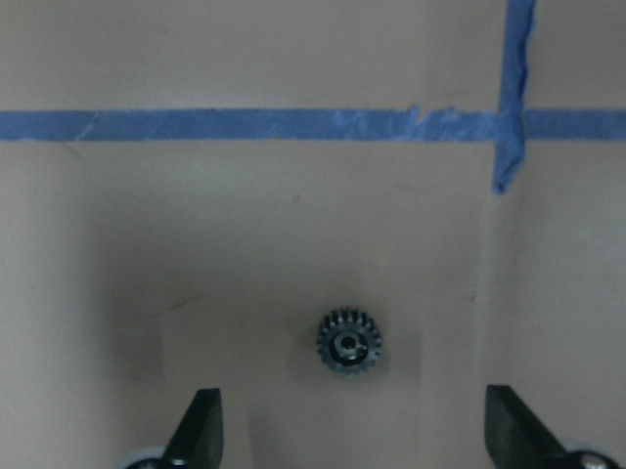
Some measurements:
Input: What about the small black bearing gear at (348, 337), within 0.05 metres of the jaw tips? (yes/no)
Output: yes
